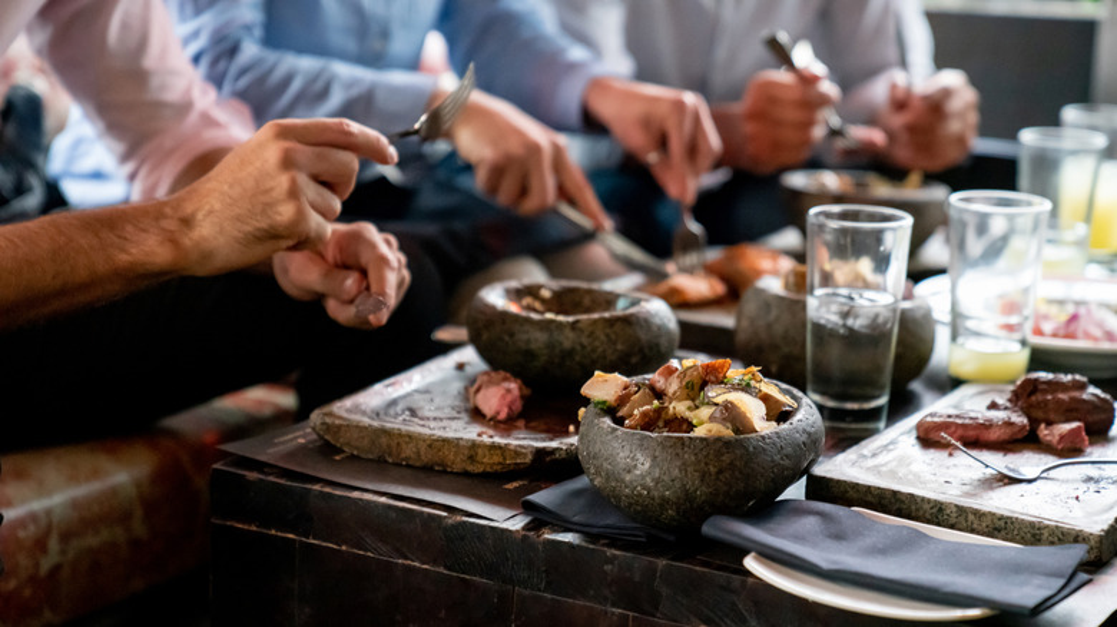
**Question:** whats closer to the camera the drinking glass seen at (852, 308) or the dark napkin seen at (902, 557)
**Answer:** the dark napkin

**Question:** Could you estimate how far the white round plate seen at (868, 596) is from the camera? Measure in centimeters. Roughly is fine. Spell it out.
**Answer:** ninety-eight centimetres

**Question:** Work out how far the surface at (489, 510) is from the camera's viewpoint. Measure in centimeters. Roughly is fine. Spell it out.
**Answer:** one hundred eleven centimetres

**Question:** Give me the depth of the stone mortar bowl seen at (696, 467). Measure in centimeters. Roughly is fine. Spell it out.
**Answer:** one hundred four centimetres

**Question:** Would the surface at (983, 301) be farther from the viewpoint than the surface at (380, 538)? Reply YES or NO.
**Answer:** YES

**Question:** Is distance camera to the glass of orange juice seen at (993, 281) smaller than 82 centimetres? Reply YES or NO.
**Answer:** NO

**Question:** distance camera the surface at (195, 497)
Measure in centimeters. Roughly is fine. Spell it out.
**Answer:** one hundred forty-eight centimetres

